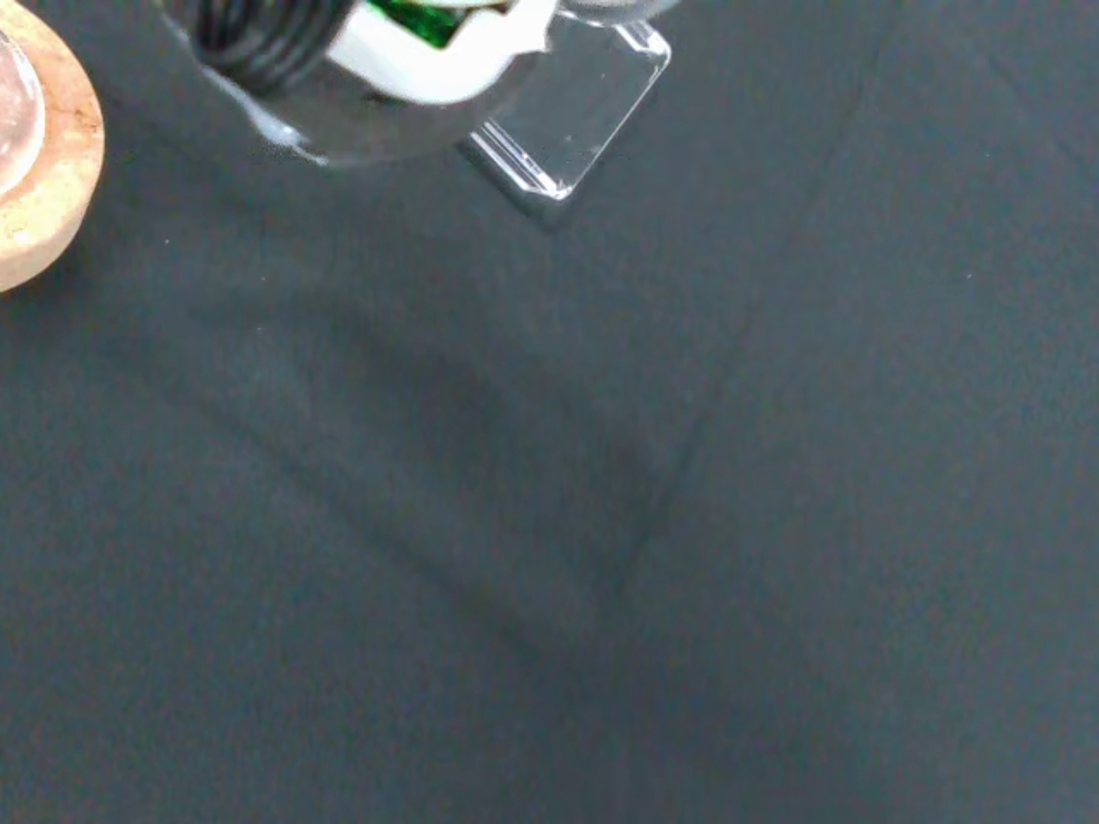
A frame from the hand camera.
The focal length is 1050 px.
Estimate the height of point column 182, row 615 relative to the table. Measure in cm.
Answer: Around 0.0 cm.
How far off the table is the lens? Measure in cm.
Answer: Around 30.0 cm.
